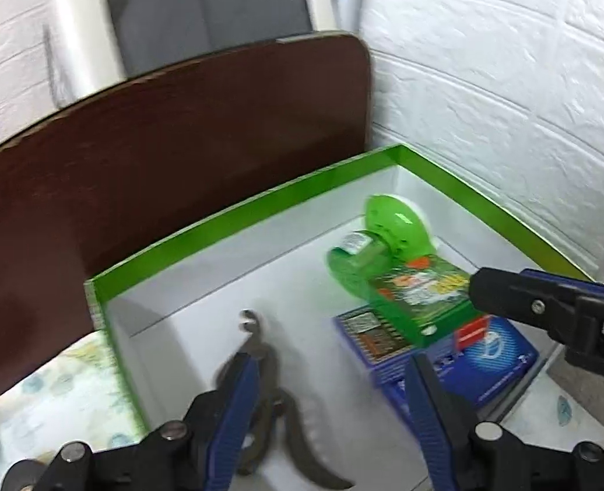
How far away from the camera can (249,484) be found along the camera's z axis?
16.6 cm

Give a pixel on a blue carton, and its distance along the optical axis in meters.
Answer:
(487,357), 0.199 meters

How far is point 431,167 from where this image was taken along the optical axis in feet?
0.910

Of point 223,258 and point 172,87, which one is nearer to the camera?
point 172,87

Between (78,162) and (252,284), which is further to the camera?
(252,284)

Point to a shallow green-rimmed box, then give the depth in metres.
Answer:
(242, 209), 0.239 metres

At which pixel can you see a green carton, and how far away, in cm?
(422, 299), 19.6 cm

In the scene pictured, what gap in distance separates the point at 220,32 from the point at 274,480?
0.287 metres

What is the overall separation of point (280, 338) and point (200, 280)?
71 millimetres

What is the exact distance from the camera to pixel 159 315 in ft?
0.797

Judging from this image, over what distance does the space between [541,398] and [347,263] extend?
0.557 ft

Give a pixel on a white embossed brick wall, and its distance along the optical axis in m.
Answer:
[539,66], 0.177 m

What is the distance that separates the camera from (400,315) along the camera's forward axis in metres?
0.195

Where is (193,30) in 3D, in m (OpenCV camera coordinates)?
(-0.077, -0.146, 0.204)

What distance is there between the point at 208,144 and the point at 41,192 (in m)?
0.107

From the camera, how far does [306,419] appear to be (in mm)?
196

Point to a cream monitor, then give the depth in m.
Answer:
(195,2), 0.196 m

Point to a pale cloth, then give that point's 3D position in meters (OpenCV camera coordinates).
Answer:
(61, 404), at (-0.178, 0.109, 0.197)

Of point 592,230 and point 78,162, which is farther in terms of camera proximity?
point 592,230

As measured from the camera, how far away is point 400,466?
0.171 meters

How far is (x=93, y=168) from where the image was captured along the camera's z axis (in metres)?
0.172

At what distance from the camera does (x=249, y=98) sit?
21.5 centimetres

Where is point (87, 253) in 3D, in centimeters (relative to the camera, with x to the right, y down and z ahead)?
(-13.4, 0.2, 19.3)
